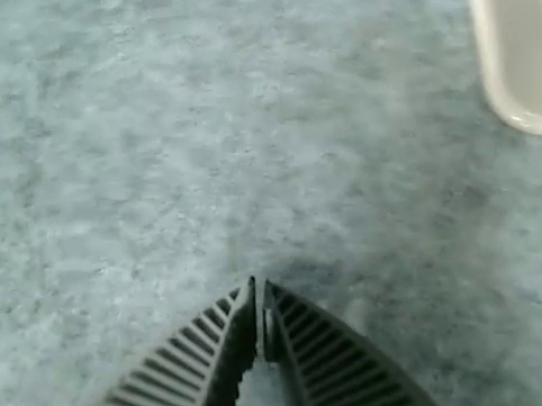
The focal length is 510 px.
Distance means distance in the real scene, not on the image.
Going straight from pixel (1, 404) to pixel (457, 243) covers 14 centimeters.
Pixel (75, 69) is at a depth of 19 centimeters.
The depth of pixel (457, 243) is 16 centimeters.
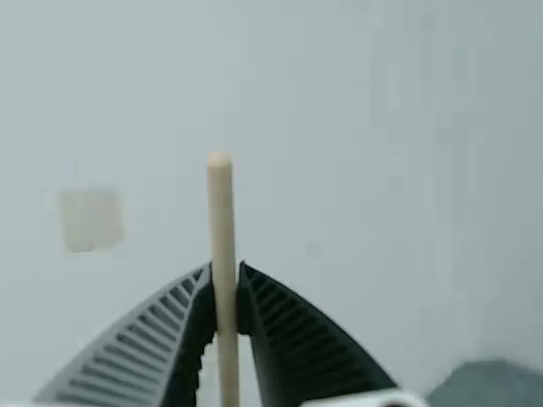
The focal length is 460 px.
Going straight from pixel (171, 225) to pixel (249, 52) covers 23 centimeters.
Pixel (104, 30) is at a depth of 44 centimeters.
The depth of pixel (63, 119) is 42 centimeters.
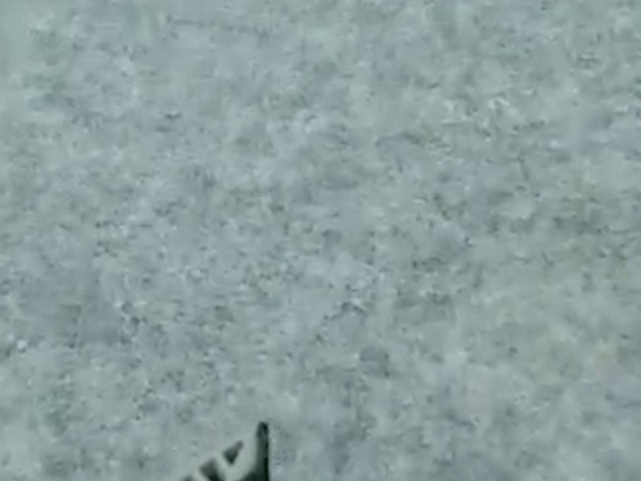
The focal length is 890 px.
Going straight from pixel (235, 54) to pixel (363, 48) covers 4 centimeters.
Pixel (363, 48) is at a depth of 27 centimeters.
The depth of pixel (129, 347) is 22 centimeters.
